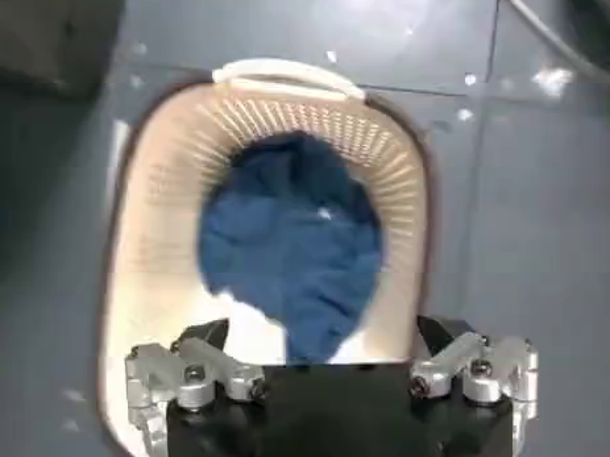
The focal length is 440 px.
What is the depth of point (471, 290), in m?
0.439
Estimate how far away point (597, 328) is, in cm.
42.4
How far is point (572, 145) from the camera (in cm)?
41.4
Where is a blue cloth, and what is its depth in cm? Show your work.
Position in the image: (290, 227)
Opposite edges: (227, 178), (365, 306)
Apparent size = √((365 − 227)² + (306 − 178)²) = 188 px
Real size ≈ 19.2 cm
Distance from the camera = focal length × real size ÷ apparent size = 440 × 19.2 ÷ 188 = 44.9 cm
